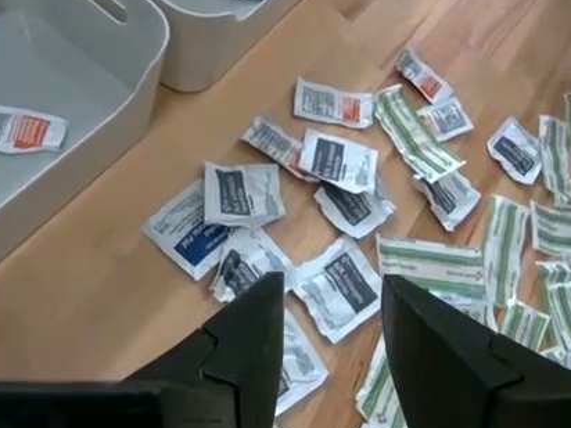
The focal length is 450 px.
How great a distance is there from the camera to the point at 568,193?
1.236 feet

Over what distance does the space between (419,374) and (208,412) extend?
5.0cm

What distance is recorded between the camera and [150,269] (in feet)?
0.866

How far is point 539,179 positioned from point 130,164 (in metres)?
0.327

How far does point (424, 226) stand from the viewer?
327mm

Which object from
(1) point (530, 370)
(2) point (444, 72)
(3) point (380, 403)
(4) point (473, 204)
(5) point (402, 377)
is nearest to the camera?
(1) point (530, 370)

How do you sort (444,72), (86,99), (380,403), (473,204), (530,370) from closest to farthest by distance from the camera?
1. (530,370)
2. (380,403)
3. (86,99)
4. (473,204)
5. (444,72)

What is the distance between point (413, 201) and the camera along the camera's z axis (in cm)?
33.3

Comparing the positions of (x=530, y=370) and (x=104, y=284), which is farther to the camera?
(x=104, y=284)

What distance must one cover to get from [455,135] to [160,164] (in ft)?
0.771

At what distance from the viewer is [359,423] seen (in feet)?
0.857

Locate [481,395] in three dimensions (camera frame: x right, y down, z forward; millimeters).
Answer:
(27, 25, 60)

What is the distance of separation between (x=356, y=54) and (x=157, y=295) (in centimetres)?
25.1

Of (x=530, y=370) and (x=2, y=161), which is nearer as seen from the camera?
(x=530, y=370)

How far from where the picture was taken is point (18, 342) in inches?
9.16

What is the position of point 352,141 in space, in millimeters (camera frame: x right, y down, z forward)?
(51, -54, 338)

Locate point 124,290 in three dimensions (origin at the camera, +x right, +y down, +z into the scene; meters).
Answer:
(-0.092, 0.043, 0.256)

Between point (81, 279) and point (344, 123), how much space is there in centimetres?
21.1

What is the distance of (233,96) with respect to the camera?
0.325m

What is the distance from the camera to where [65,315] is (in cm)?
24.3

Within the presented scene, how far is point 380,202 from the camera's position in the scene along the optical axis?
0.320 metres

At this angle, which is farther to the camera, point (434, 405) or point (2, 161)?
point (2, 161)
